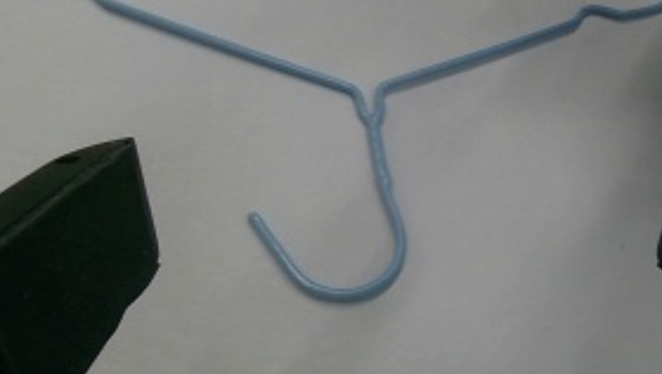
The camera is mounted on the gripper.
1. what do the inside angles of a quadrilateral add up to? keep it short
360 degrees
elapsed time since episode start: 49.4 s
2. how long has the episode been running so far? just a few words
49.4 seconds
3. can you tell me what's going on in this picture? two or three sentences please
a light blue hanger lies on a plain pale grey surface, with its hook curving toward the bottom of the view and its arms running out of frame at the top. a dark gripper finger comes in from the left, and a sliver of something dark, likely the other finger, shows at the right edge.
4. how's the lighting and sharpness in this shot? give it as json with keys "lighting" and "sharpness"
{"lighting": "dim", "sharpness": "slightly soft"}
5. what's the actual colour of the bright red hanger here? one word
blue
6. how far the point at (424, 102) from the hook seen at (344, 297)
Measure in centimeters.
10.4 cm
